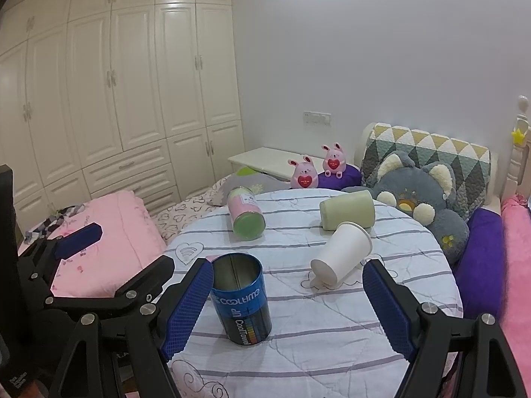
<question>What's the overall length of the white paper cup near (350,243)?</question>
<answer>4.1 inches</answer>
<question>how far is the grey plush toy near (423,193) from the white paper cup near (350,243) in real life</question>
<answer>26.8 inches</answer>
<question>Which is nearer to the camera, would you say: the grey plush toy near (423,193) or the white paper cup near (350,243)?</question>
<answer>the white paper cup</answer>
